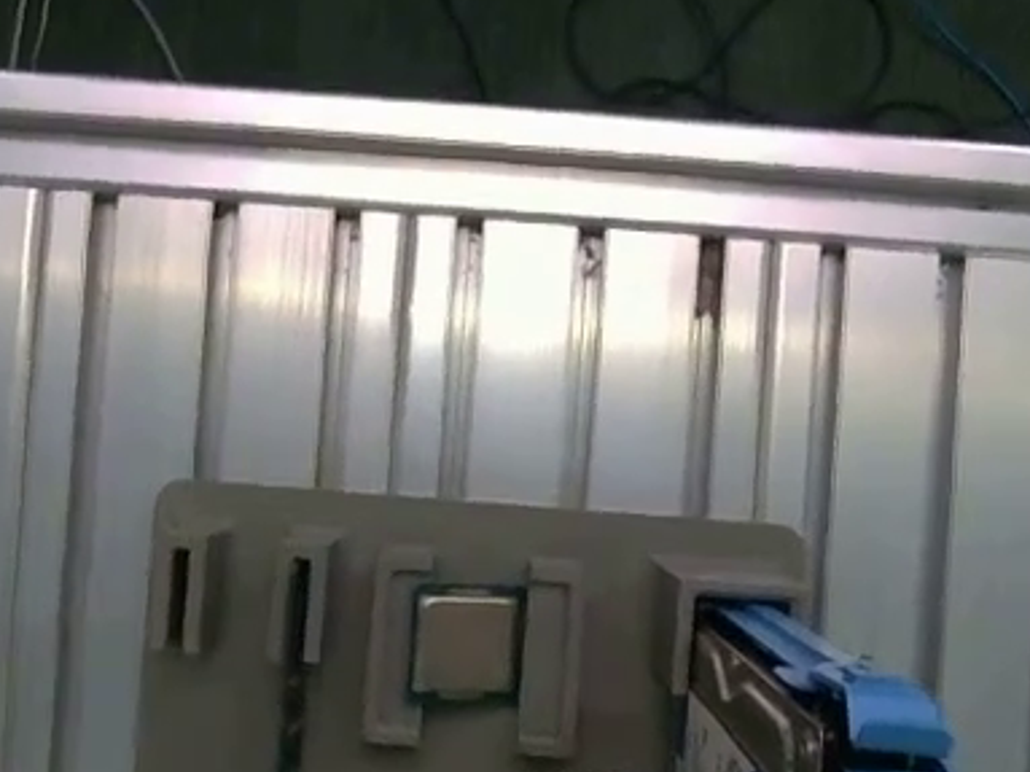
If the arm must approach the small square processor chip near (x=461, y=638) from the side without crossing over the disk in the image, should it come from the left or right? -> Left.
To guard the small square processor chip near (x=461, y=638) against a sideways collision with the disk, on which side of the small square processor chip near (x=461, y=638) should a bumper go, left or right? -> Right.
If an ultrasonic sensor beside the lens pinged both, which echo would return last: the small square processor chip near (x=461, y=638) or the disk? -> The small square processor chip.
Suppose a depth-based mist overlay is applied to the picture. Which of the disk or the small square processor chip near (x=461, y=638) would be hidden less by the mist? -> The disk.
